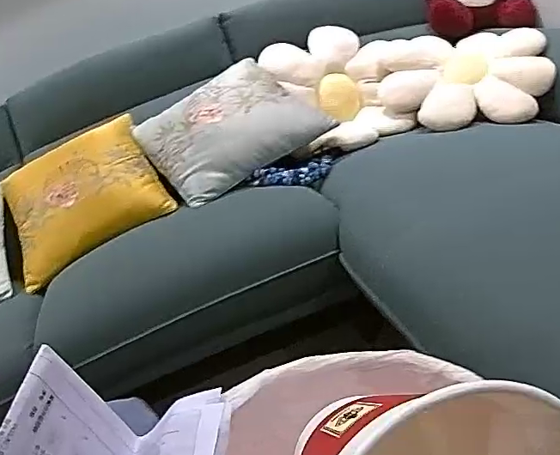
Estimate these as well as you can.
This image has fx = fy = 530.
the bin at [259, 448] vs point [541, 93] farther: point [541, 93]
point [1, 5] vs point [120, 383] farther: point [1, 5]
point [329, 97] vs point [218, 215] farther: point [329, 97]
point [97, 173] z distance from camera: 1.34 m
depth at point [66, 211]: 1.29 m
straight-line distance the bin at [259, 448] to point [218, 215]: 0.83 m
